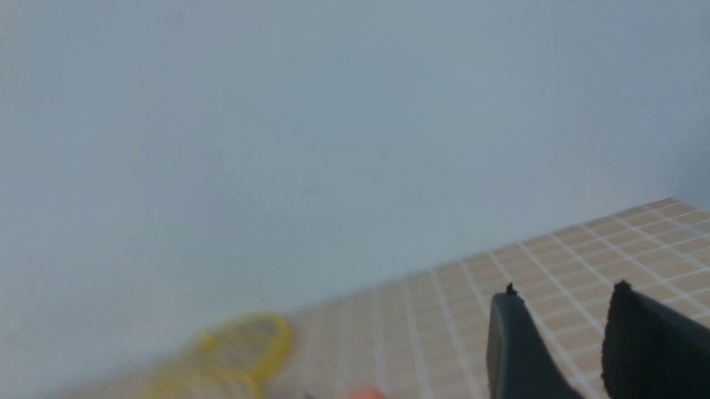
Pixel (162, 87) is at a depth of 0.488 metres.
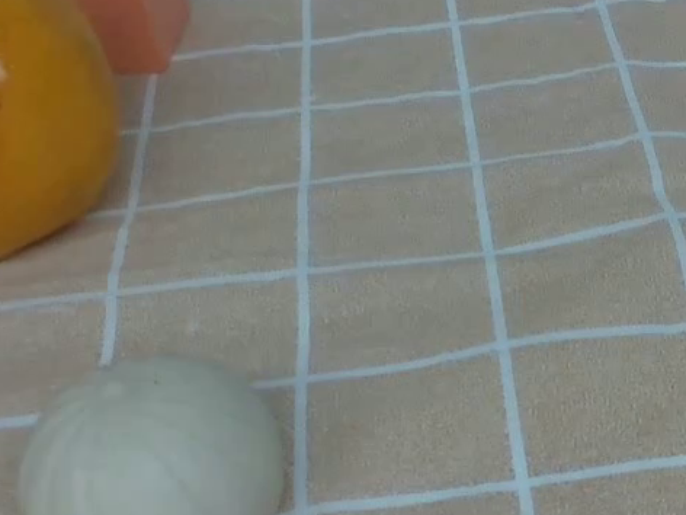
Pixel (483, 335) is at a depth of 0.315 metres.
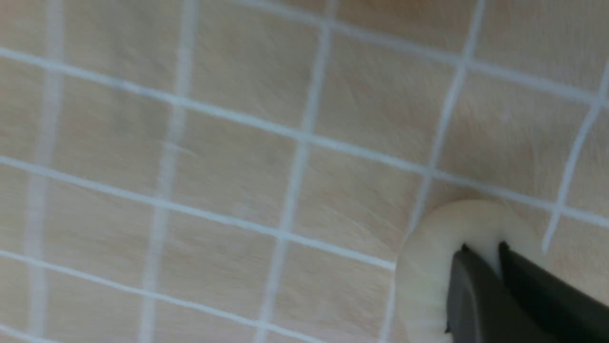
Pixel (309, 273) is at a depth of 0.177 metres.
